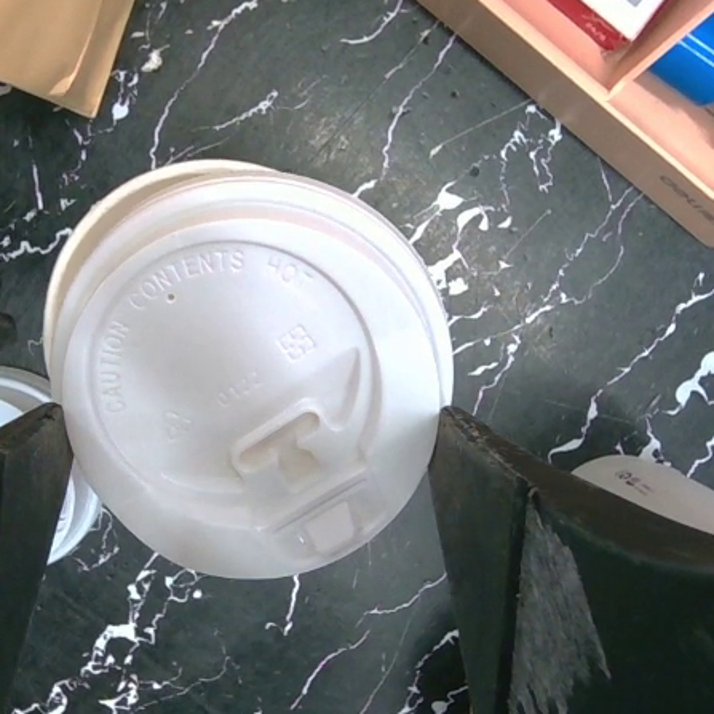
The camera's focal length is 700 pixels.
<question>What is the current distance between the fingertips and the white lid seen at 249,337? Say it as you would aloud.</question>
<answer>twenty millimetres</answer>
